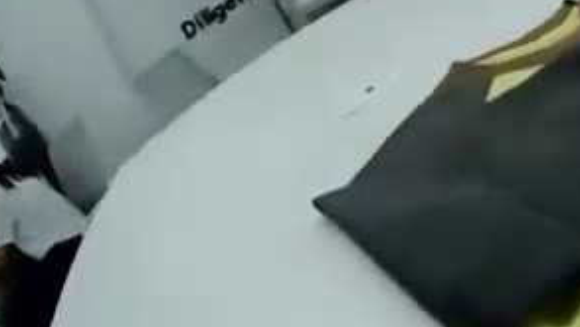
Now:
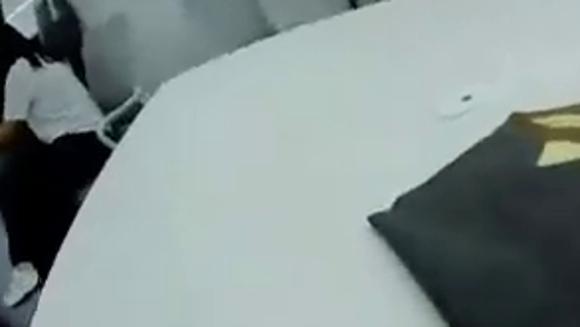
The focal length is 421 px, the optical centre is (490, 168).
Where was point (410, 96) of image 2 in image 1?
[326, 95]
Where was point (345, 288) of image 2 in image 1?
[252, 315]
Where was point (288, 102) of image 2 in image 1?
[216, 142]
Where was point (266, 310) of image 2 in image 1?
out of view
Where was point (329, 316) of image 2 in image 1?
out of view
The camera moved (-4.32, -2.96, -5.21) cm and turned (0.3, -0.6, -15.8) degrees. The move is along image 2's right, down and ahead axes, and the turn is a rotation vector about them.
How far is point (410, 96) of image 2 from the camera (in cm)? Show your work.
In image 1: (326, 95)
Lens distortion: too large to triangulate
Estimated depth ≈ 41.6 cm
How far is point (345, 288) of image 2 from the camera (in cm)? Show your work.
In image 1: (252, 315)
Lens distortion: too large to triangulate
Estimated depth ≈ 21.9 cm
